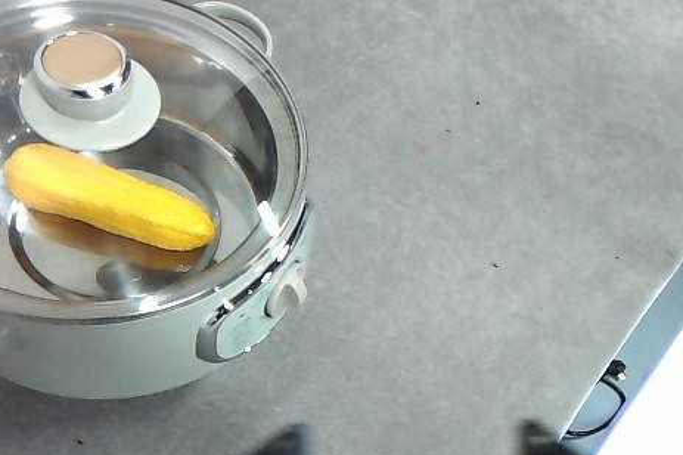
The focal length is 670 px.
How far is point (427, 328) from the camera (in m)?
0.54
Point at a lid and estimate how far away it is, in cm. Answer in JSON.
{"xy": [219, 138], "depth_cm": 48.9}
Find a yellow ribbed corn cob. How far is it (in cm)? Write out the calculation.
Location: (55, 180)
Edge pixels: (100, 227), (118, 169)
Size in the image = √((118 − 100)² + (227 − 169)²) = 61 px
Actual size ≈ 3.9 cm
Distance from the camera = focal length × actual size / size in the image = 670 × 3.9 / 61 = 42.8 cm
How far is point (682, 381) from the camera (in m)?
0.62
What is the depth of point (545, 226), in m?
0.62
